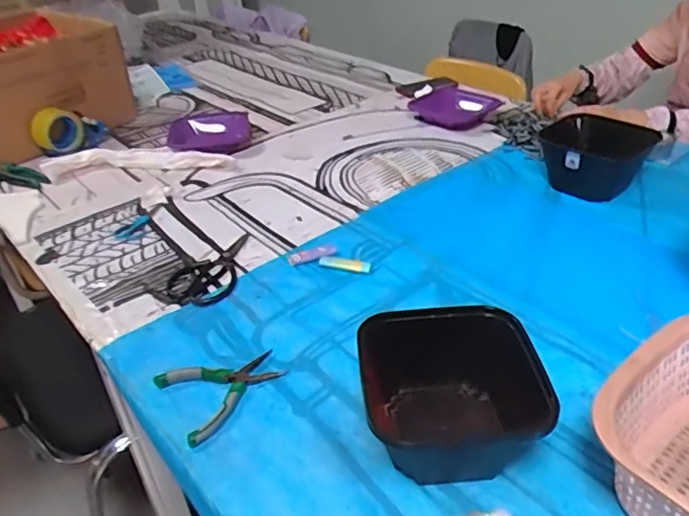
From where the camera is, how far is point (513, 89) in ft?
5.719

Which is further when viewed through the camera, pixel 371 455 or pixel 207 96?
pixel 207 96

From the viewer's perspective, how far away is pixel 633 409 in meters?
0.563

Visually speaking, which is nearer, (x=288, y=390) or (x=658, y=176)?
(x=288, y=390)

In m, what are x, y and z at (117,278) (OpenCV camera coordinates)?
(-0.389, 0.035, 0.986)

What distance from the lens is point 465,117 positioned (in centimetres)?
151.0

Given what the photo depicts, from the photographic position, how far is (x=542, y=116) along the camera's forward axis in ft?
4.859

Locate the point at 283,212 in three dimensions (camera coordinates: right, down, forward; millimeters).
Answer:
(-121, -89, 1136)

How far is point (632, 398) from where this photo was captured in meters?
0.560

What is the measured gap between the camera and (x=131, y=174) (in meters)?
1.432

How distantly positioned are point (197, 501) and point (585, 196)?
846 millimetres

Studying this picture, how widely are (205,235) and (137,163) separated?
0.466 meters

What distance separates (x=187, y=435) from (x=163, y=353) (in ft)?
0.558

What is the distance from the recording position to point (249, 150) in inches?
57.55

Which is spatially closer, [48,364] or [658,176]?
[658,176]

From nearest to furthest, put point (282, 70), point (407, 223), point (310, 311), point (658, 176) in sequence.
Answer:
point (310, 311) < point (407, 223) < point (658, 176) < point (282, 70)

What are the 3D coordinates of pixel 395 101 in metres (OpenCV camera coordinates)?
(0.152, -0.466, 1.717)

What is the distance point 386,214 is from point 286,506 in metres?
0.626

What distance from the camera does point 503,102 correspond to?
4.949ft

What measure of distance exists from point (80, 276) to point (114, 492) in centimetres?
79.9

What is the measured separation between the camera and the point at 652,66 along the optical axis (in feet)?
5.380

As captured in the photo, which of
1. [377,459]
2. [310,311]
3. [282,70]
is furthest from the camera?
[282,70]

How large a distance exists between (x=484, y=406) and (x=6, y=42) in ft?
6.196
